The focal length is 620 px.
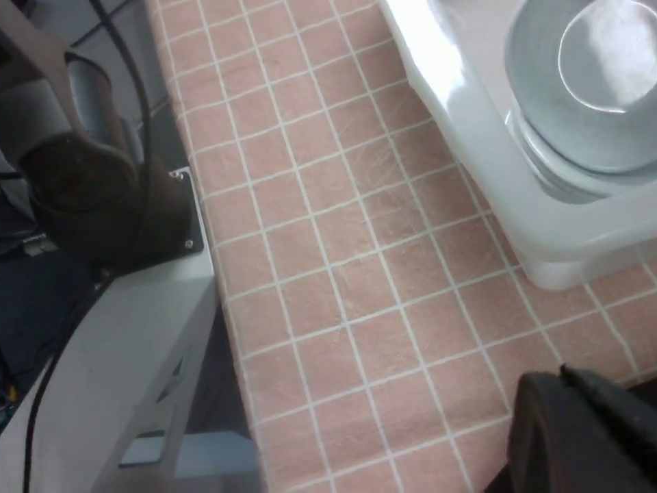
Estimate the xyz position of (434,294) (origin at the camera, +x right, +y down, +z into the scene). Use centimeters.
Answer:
(7.2, 3.2, 42.1)

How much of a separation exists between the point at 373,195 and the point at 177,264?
161 mm

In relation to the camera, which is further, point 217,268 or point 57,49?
point 217,268

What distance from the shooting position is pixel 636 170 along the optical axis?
337mm

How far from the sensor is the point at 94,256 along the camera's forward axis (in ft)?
1.495

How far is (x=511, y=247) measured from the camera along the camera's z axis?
16.76 inches

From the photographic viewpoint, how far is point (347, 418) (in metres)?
0.394

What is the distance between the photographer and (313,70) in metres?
0.532

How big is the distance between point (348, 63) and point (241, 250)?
0.188 meters

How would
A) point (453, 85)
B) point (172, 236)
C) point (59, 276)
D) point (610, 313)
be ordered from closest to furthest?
1. point (453, 85)
2. point (610, 313)
3. point (172, 236)
4. point (59, 276)

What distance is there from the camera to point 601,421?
90 mm

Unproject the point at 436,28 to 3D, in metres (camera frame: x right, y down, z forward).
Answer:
(0.059, -0.118, 0.339)

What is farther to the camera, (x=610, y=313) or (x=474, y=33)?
(x=474, y=33)

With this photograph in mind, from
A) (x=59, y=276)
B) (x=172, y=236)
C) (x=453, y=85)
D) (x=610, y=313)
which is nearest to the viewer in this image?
(x=453, y=85)

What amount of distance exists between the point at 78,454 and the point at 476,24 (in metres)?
0.456

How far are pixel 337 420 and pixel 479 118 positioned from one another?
0.207 metres

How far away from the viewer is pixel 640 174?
0.331 metres

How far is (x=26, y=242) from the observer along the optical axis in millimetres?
485

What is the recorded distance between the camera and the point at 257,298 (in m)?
0.446

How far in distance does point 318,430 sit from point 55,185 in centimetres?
22.1

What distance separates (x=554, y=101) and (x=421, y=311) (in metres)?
0.155

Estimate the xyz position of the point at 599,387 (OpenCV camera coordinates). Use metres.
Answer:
(0.044, 0.023, 0.100)
